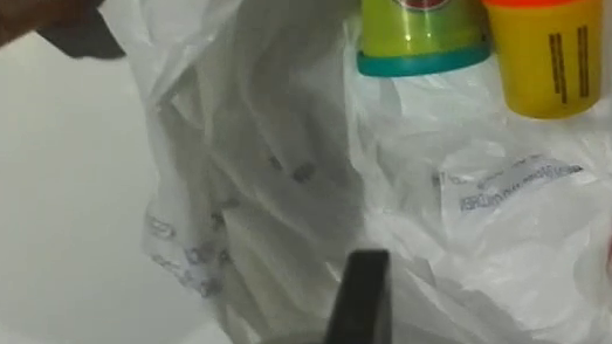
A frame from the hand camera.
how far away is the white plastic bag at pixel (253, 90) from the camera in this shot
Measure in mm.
359 mm
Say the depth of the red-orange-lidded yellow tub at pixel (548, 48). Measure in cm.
29 cm
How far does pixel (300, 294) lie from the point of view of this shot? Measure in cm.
35 cm
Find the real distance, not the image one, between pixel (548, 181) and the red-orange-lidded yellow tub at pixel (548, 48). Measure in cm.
8 cm
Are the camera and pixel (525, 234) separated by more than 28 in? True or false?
false
